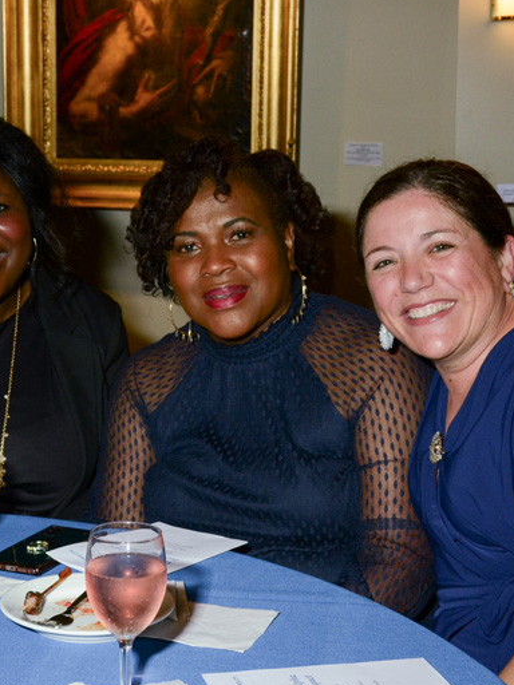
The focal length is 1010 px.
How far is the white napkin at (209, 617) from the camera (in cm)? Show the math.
Endpoints: (167, 585), (274, 619)
Actual span ≈ 14.6 cm
Apparent span = sqrt((274 - 167)^2 + (619 - 585)^2) = 112 px
Depth = focal length * actual span / apparent span = 1010 * 14.6 / 112 = 131.7 cm
